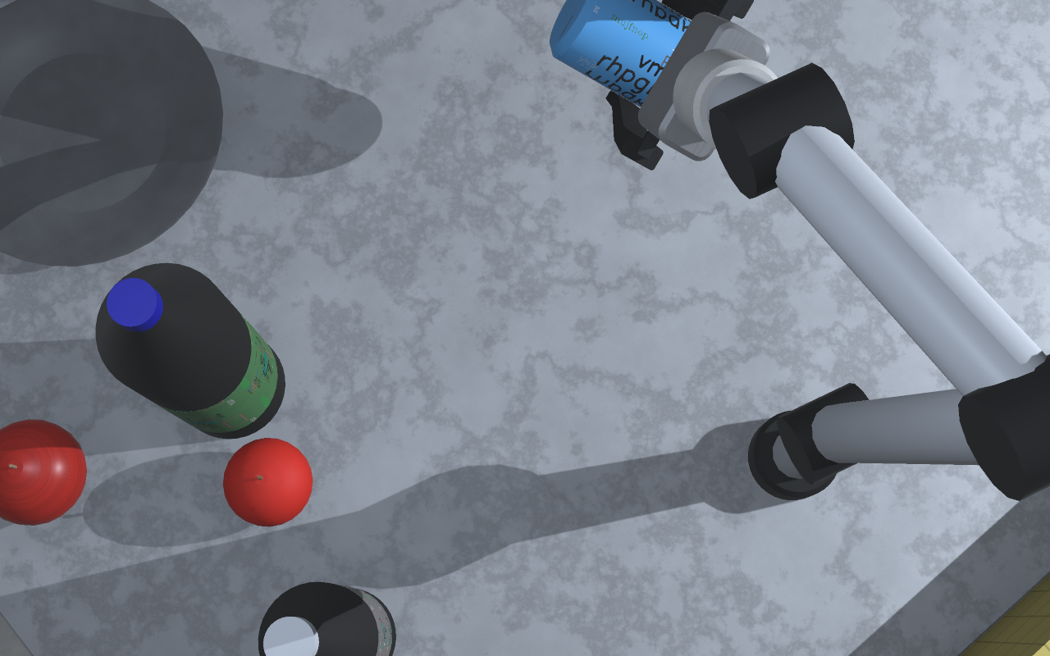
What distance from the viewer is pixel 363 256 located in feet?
3.917

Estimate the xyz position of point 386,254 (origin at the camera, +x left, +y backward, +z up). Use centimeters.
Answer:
(11.4, -119.4, 6.1)

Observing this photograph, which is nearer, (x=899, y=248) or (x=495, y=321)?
(x=899, y=248)

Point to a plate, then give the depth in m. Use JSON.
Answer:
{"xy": [100, 127], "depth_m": 1.210}

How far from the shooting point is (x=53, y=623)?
3.717 ft

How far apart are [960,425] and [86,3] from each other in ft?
2.746

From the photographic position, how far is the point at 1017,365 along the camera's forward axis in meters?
0.649

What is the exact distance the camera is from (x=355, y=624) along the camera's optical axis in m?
0.934

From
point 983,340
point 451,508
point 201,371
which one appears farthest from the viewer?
point 451,508

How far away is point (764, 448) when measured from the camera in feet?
3.705

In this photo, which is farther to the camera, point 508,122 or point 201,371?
point 508,122

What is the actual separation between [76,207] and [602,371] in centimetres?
45.6

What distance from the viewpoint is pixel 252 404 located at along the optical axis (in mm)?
1081

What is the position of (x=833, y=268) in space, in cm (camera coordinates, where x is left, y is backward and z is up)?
(-25.6, -119.5, 4.9)

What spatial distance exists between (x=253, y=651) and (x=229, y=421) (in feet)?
0.619

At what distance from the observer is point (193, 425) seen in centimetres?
109.8

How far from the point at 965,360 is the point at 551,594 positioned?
1.799 feet

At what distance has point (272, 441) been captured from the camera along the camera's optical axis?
1.115m
